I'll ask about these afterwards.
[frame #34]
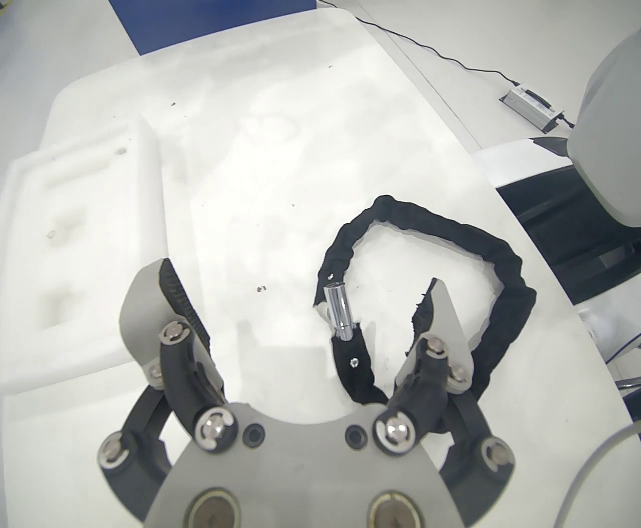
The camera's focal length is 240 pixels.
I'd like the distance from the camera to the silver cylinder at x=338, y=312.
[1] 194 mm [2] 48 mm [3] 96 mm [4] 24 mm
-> 1
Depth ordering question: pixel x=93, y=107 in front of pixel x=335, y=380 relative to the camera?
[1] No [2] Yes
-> 1
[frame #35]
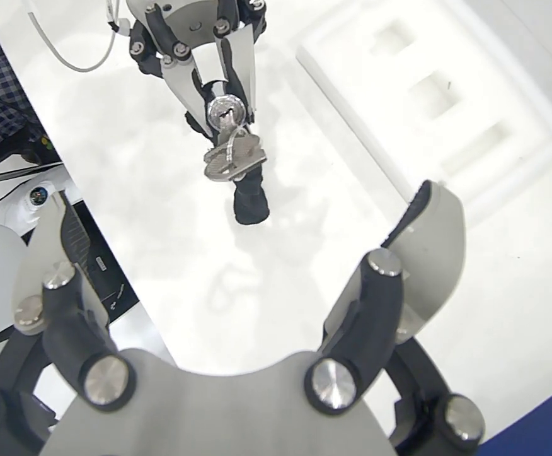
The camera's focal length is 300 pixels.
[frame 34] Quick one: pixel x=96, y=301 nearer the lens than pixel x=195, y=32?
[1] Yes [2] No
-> 1
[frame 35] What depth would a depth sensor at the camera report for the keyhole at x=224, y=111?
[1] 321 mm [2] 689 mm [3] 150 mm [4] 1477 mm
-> 3
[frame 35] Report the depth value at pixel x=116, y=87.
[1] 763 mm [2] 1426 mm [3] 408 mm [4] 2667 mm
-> 3
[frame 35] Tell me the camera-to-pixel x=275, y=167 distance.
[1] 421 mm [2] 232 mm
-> 1
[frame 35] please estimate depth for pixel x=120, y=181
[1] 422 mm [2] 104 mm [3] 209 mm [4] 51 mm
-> 1
